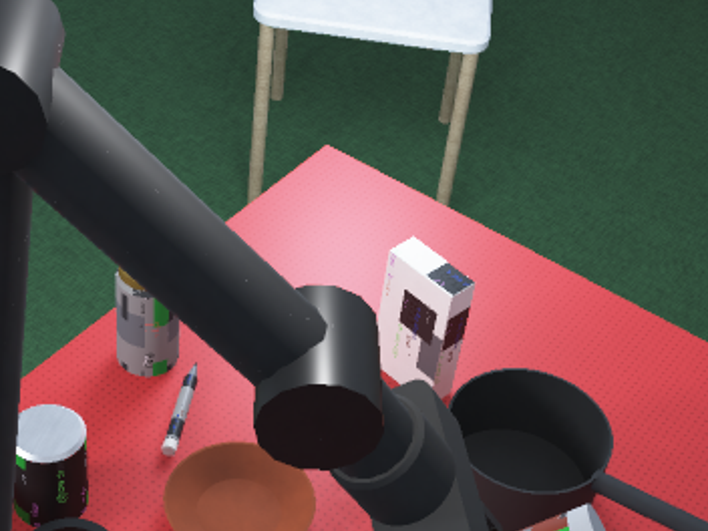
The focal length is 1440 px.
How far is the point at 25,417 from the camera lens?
1367 mm

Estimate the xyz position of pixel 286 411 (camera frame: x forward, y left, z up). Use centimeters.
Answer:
(74.4, 3.5, -7.6)

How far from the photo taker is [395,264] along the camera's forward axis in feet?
4.99

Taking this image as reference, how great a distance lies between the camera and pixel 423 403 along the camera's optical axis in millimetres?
898

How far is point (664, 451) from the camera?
1574 mm

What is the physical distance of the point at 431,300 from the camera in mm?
1501

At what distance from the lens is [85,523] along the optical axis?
4.453 feet

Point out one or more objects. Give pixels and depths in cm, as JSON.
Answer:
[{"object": "can", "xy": [51, 465], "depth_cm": 133.8}, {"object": "marker", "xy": [180, 413], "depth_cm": 151.8}, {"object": "pot", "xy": [556, 453], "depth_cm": 154.9}]

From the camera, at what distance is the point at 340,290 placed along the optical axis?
787mm

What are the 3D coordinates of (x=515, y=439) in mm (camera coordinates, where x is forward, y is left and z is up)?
(1558, -176, -189)

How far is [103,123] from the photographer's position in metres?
0.70
